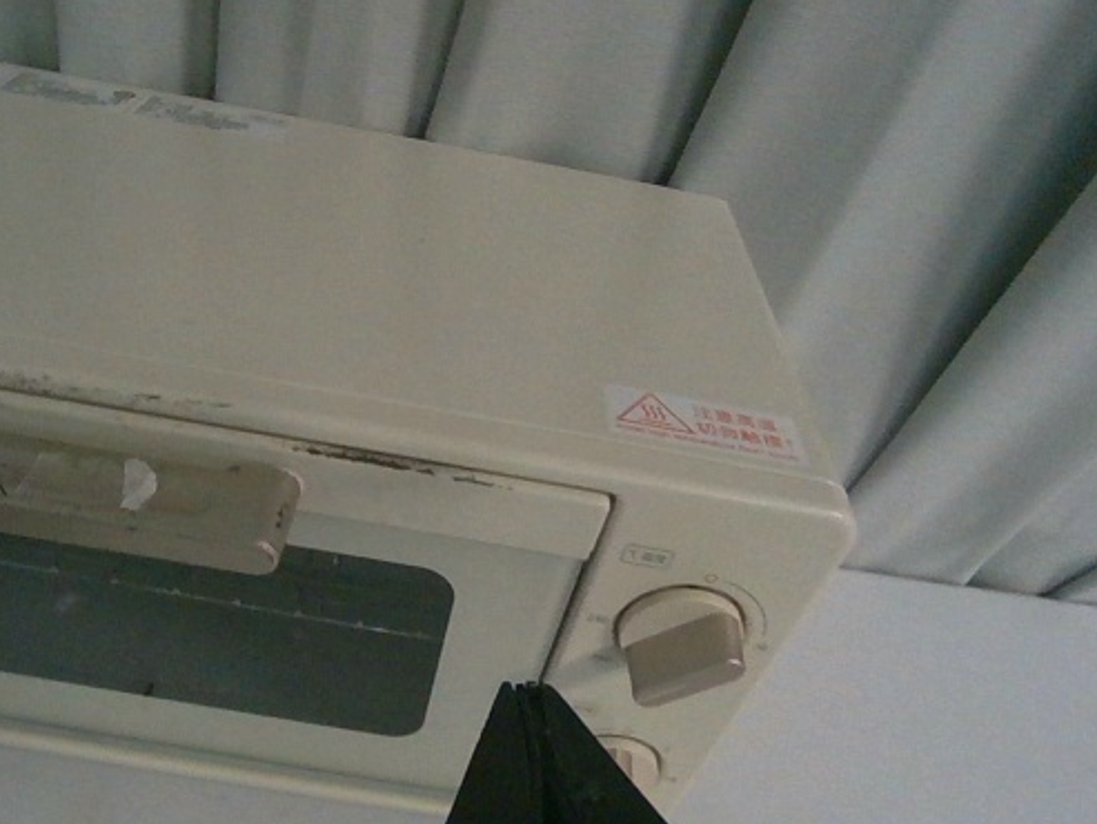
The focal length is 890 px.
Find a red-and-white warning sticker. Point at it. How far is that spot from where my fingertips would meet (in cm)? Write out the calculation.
Where the fingertips would meet: at (489, 704), depth ≈ 10.0 cm
Red-and-white warning sticker: at (653, 415), depth ≈ 24.0 cm
Forward = object depth − fingertip depth = 24.0 − 10.0 = 14.0 cm
Right of the fingertips ≈ 5.5 cm
Down from the fingertips ≈ -4.7 cm
Straight-line distance = √(forward² + right² + down²) = √(14.0² + 5.5² + (-4.7)²) = 15.8 cm
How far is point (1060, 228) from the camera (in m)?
0.36
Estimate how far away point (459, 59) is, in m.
0.34
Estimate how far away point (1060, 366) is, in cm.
39.7
